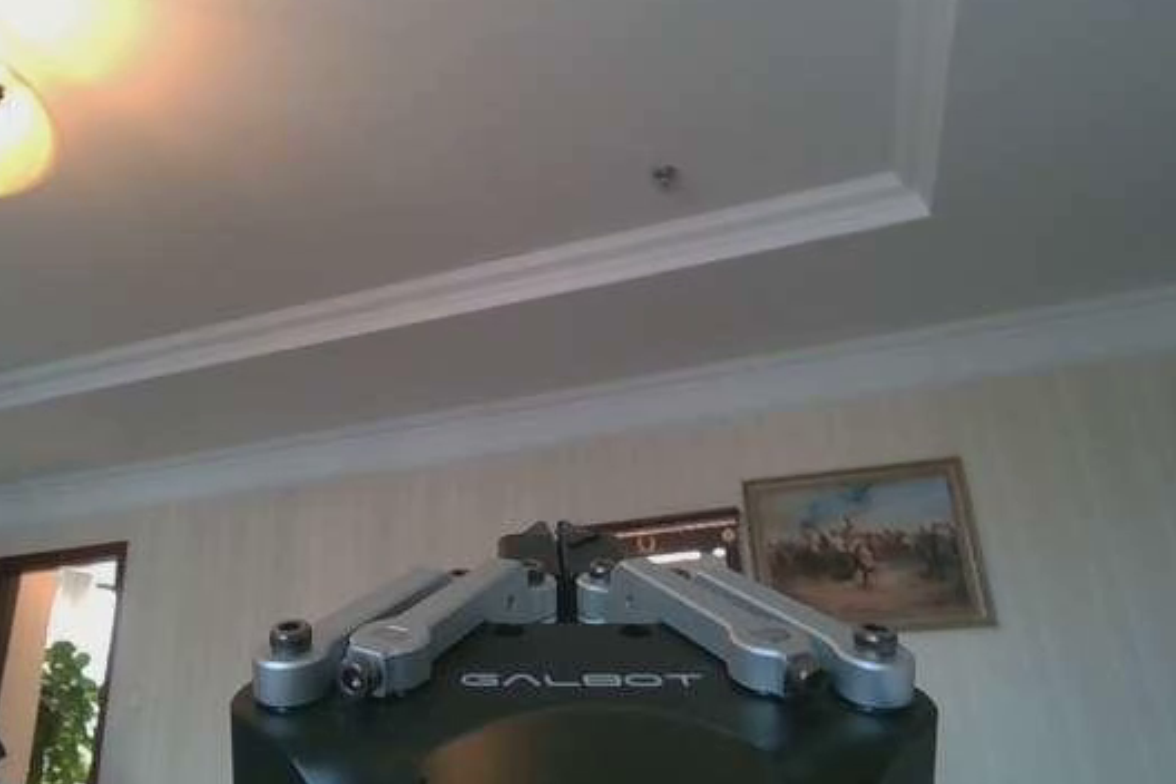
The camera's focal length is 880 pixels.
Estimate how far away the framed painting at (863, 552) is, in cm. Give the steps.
Actual size ≈ 77.6 cm
Opposite edges: (759, 565), (976, 540)
Apparent size = sqrt((976 - 759)^2 + (565 - 540)^2) = 218 px
Depth = focal length * actual size / apparent size = 880 * 77.6 / 218 = 313.2 cm
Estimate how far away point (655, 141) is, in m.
2.454
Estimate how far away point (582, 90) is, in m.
2.248
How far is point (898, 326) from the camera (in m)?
3.396
